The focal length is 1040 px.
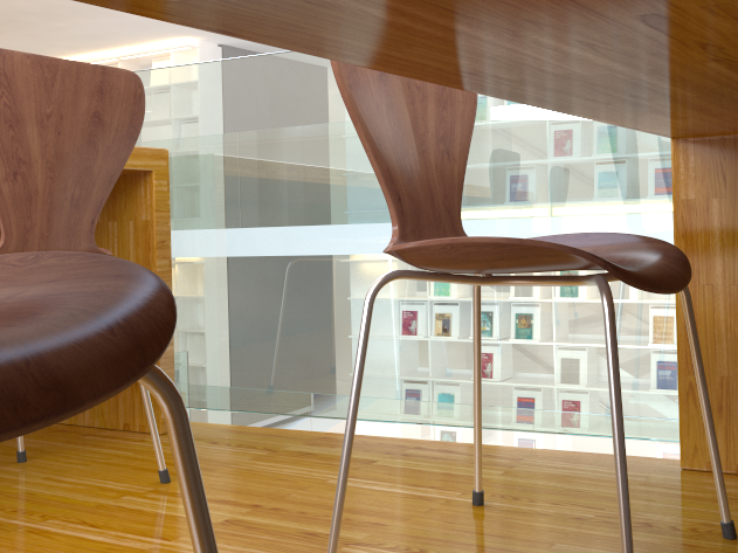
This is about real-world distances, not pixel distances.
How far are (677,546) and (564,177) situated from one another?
0.76 meters

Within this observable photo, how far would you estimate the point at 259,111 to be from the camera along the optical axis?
2.19m

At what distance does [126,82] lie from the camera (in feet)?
5.51

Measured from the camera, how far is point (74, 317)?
0.49m

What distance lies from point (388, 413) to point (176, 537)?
72cm

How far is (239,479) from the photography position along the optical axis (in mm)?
1767

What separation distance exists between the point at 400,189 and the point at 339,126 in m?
0.83

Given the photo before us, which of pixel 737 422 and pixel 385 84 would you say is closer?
pixel 385 84

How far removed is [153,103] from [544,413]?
1098mm

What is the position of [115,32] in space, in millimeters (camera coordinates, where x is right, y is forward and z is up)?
(-2321, 9317, 2235)

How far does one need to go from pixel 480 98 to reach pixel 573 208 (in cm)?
28

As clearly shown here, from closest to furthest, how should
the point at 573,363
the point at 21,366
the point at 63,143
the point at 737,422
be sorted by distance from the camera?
1. the point at 21,366
2. the point at 63,143
3. the point at 737,422
4. the point at 573,363

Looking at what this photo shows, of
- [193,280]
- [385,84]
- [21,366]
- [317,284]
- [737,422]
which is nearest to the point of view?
[21,366]

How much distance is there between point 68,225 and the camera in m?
1.61

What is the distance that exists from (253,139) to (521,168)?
1.96ft

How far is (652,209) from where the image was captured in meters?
1.84

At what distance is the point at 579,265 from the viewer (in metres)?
1.14

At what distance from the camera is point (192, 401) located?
90.6 inches

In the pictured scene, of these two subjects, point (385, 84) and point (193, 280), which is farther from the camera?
point (193, 280)

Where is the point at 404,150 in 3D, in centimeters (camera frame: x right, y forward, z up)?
(5, 134, 16)

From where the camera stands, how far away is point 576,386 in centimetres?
191

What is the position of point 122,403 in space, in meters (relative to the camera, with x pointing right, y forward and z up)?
(-0.53, 2.23, -0.28)

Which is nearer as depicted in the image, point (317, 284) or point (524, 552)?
point (524, 552)
